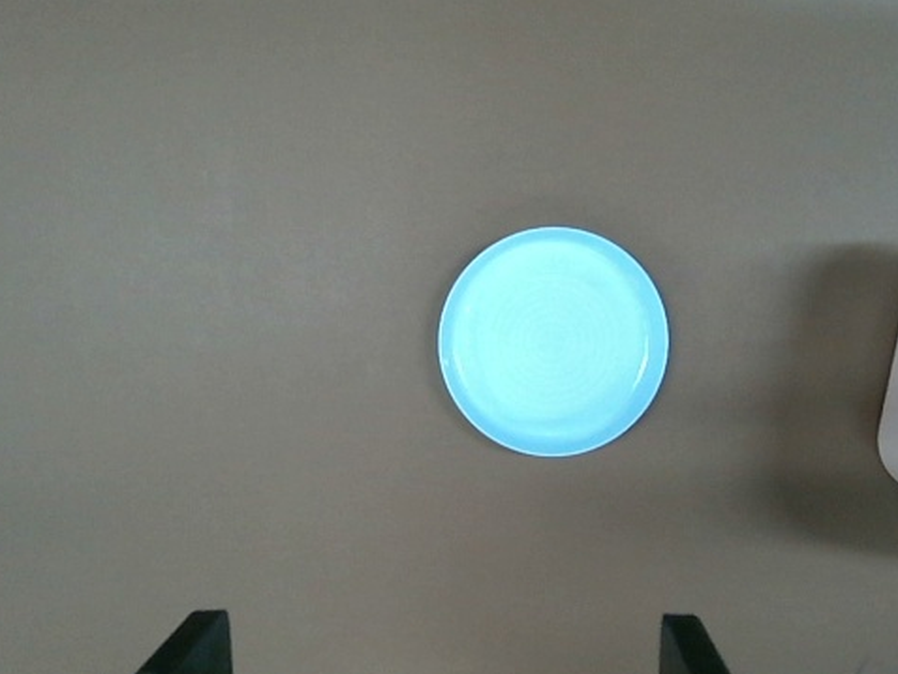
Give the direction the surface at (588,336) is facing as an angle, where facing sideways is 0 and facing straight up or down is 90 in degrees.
Approx. 88°.
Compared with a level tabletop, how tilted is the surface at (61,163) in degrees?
Approx. 0°.
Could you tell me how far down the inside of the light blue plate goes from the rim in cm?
Approx. 1.2cm.
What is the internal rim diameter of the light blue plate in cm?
Approx. 17.3cm.
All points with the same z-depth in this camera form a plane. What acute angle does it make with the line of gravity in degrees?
Approx. 86°.
